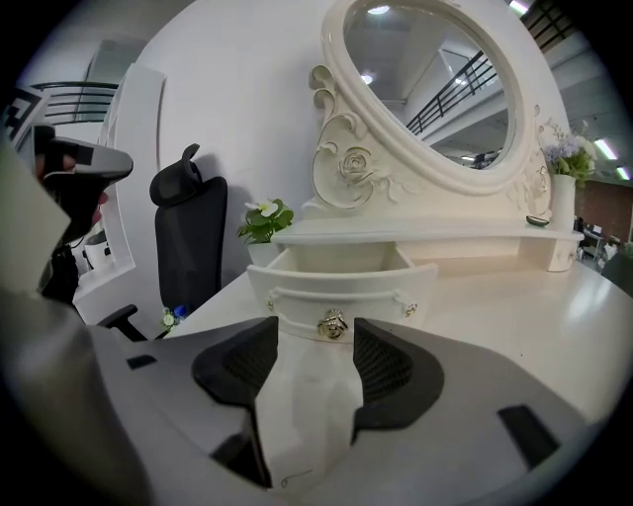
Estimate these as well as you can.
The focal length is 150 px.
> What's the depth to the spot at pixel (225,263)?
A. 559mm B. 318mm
A
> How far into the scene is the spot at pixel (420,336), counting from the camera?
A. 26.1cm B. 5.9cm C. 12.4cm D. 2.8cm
B
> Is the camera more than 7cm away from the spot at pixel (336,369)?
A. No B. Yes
B
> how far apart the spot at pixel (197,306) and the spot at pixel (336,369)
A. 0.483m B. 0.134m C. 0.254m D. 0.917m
A
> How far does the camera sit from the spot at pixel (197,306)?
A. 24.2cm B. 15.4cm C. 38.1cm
C
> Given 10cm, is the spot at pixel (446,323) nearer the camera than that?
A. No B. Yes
A
